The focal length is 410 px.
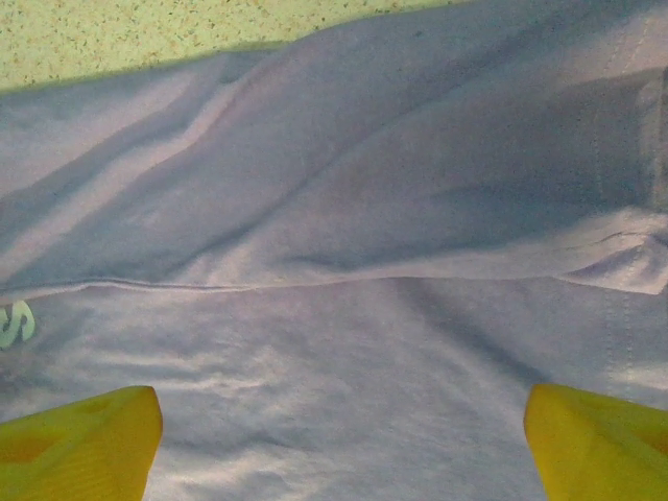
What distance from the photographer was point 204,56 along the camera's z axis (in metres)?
0.219

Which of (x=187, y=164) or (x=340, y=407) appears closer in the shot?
(x=340, y=407)

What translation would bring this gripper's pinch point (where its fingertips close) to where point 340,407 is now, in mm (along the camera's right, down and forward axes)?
(1, 39, 104)

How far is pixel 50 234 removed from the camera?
0.249 m

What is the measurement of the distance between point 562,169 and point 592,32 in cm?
5.7

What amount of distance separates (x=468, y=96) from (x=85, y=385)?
263 mm

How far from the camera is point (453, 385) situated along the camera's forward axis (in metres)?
0.182

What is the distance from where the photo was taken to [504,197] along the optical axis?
17.6 cm

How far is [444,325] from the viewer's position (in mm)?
183

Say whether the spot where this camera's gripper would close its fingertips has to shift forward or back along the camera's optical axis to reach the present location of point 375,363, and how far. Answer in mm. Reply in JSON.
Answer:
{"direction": "forward", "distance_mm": 99}

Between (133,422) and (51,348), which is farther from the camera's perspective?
(51,348)

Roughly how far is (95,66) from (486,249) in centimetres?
24.5

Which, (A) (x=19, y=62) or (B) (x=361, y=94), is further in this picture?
(A) (x=19, y=62)

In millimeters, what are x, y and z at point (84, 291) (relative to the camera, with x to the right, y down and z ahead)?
(-150, 22, 242)

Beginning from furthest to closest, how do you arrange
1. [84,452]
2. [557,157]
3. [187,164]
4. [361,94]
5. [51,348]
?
1. [51,348]
2. [187,164]
3. [361,94]
4. [557,157]
5. [84,452]

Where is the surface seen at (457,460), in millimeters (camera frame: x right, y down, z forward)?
(55, 92, 181)

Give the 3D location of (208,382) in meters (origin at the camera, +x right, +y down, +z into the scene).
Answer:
(-0.068, 0.068, 0.217)

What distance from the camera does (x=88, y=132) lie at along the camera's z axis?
24.1 cm

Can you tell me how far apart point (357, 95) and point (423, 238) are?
0.075m

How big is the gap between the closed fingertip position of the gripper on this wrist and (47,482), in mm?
55

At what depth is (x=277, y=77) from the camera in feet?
0.677

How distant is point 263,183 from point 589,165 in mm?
147

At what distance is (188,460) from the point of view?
0.727 feet

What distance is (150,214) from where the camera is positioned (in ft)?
0.746

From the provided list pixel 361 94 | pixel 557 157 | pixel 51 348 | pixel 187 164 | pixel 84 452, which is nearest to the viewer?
pixel 84 452

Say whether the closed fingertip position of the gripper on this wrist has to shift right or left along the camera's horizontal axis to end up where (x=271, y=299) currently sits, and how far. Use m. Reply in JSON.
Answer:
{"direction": "left", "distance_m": 0.033}

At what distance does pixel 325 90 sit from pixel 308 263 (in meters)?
0.085
